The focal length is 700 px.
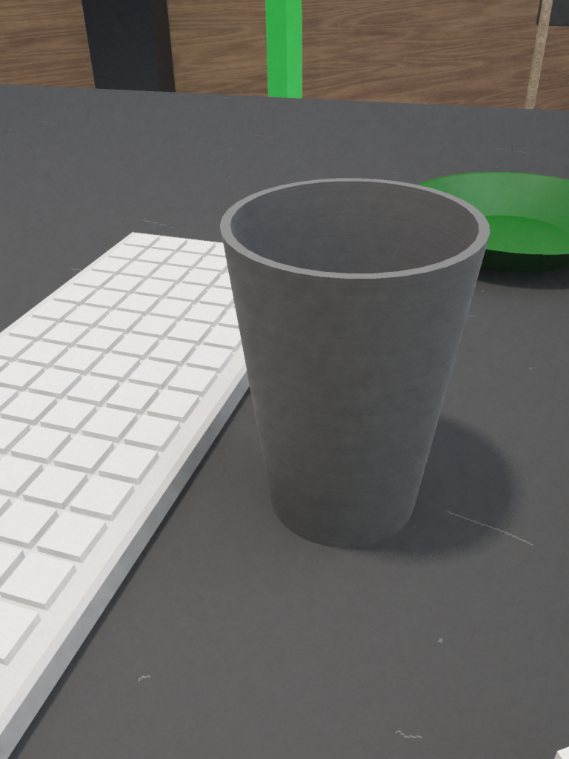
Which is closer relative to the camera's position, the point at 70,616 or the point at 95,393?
the point at 70,616

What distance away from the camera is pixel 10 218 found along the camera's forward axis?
0.51 metres

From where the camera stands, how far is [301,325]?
0.609 feet

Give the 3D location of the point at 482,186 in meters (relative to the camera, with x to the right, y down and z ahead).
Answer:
(0.143, -0.139, 0.501)

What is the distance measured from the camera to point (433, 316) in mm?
186

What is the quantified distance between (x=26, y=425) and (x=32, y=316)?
0.10 metres

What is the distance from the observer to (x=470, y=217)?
0.685 feet

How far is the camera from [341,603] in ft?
0.73

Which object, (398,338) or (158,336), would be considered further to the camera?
(158,336)

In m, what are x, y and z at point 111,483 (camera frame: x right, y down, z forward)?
(-0.062, 0.037, 0.247)

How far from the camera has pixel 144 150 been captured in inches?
25.84

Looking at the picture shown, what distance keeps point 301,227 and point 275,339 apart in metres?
0.06

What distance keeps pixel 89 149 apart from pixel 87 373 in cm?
42.2

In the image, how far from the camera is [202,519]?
255mm

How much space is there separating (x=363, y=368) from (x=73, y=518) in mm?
113

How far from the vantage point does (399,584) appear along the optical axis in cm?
22.9

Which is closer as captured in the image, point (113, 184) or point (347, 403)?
point (347, 403)
